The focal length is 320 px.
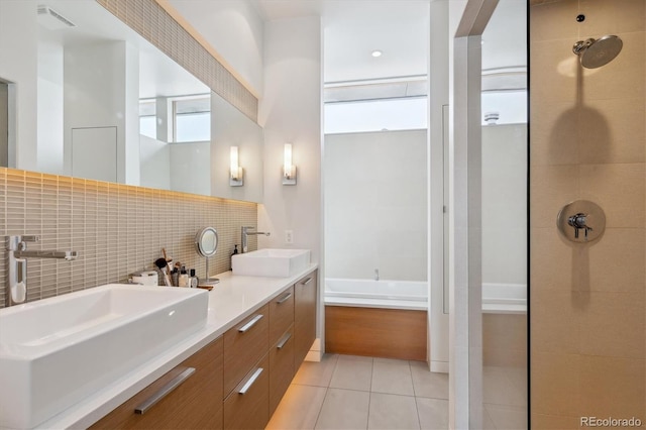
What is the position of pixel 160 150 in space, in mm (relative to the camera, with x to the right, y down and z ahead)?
(-785, -311, 1562)

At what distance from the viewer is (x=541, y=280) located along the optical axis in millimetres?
1467

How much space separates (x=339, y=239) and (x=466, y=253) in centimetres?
220

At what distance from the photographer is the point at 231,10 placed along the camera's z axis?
7.25 feet

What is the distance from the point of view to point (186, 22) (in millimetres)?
1740

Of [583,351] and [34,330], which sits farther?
[583,351]

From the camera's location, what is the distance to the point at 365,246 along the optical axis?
3.79 m

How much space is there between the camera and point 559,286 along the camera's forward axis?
4.78 feet

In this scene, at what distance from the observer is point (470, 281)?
5.62 feet

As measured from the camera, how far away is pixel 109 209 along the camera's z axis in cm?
133

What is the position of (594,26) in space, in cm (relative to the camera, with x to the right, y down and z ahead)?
(117, -82, 139)

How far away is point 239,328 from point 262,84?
7.32 ft

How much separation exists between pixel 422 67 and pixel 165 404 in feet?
11.7

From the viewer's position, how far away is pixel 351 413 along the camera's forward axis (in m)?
1.98

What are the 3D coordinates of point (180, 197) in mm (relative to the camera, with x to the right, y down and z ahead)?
(-807, -100, 1819)

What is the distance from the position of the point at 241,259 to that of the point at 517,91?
176 centimetres

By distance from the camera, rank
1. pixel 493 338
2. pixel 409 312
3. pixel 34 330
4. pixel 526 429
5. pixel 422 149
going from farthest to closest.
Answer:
pixel 422 149
pixel 409 312
pixel 493 338
pixel 526 429
pixel 34 330

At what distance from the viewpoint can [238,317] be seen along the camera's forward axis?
1.21 m

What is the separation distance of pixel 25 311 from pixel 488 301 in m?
1.80

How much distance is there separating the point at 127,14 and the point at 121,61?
0.79 ft

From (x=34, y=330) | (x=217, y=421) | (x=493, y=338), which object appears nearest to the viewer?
(x=34, y=330)

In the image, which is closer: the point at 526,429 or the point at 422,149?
the point at 526,429

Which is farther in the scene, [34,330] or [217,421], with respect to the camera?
[217,421]
